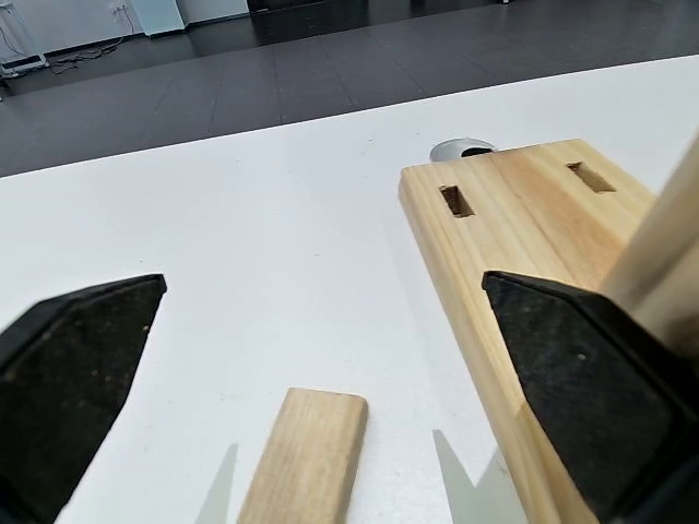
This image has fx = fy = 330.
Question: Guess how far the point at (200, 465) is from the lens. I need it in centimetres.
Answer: Somewhere near 15.3cm.

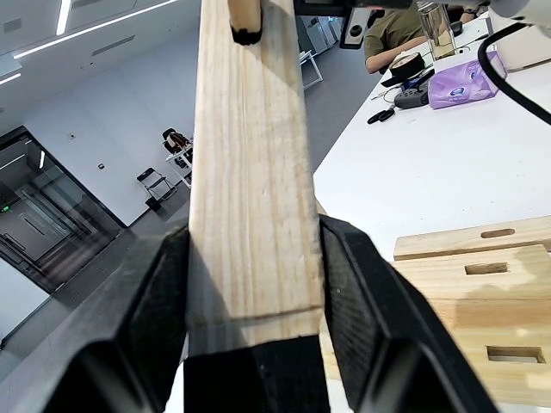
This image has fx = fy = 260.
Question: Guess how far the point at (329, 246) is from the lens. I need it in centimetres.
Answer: Somewhere near 7.4cm.

